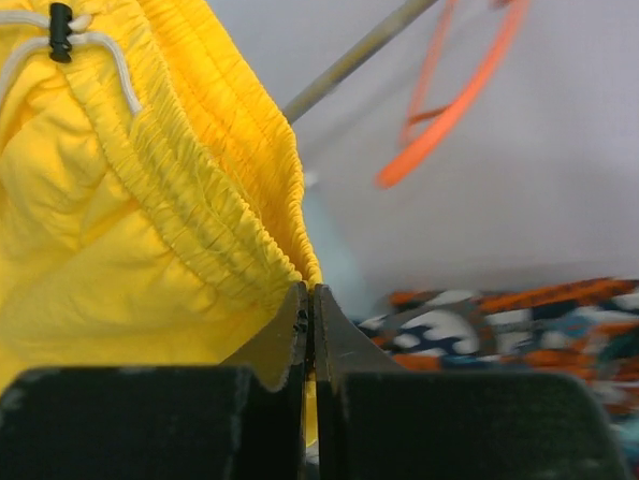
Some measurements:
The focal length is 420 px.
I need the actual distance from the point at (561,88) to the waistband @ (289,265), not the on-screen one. Approximately 50.5cm.
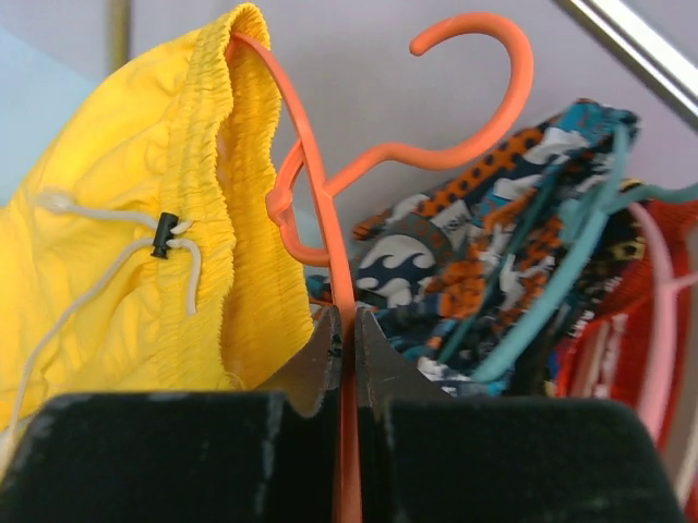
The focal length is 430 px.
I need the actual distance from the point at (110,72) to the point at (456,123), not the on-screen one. Approximately 37.4cm.
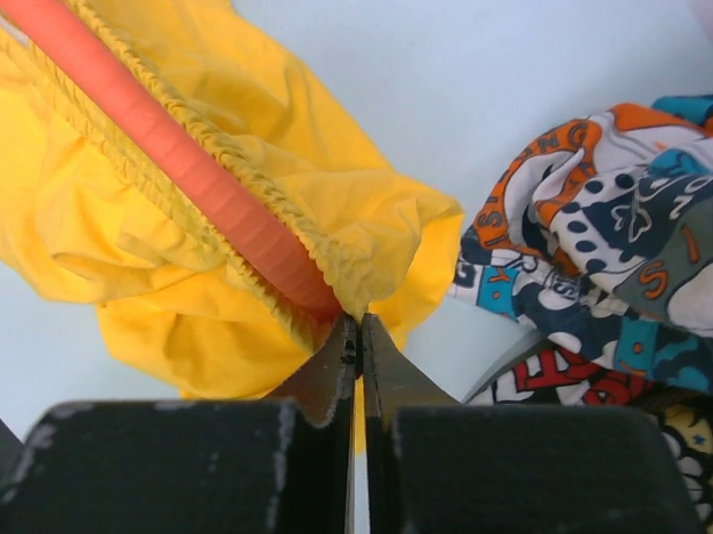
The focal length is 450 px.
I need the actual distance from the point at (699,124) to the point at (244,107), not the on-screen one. Approximately 36.9cm.
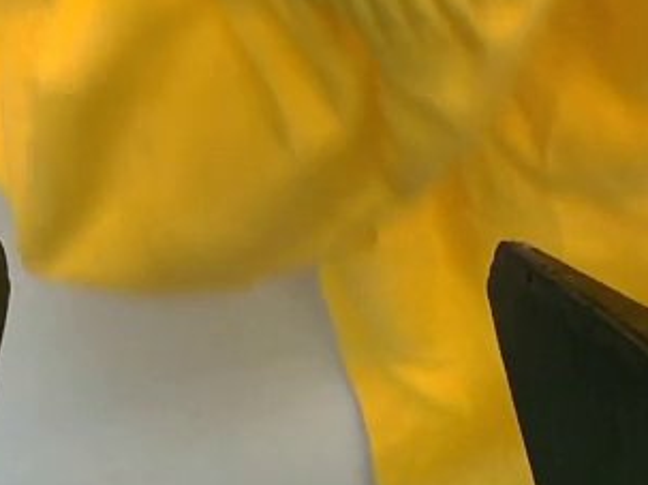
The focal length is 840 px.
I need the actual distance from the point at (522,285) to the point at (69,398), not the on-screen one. Approximately 35.5cm.
